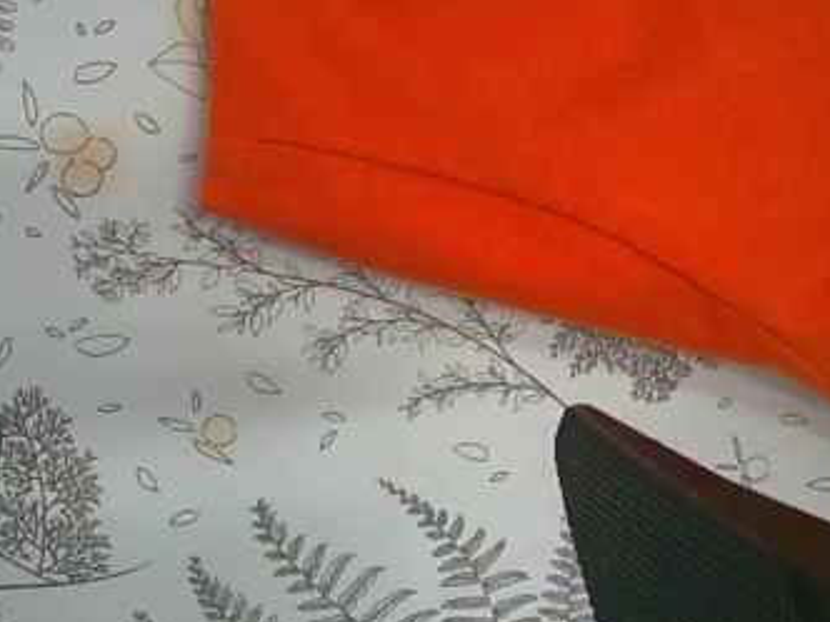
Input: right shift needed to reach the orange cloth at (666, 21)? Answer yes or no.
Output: yes
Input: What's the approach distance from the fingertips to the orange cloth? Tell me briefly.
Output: 3 inches or so.
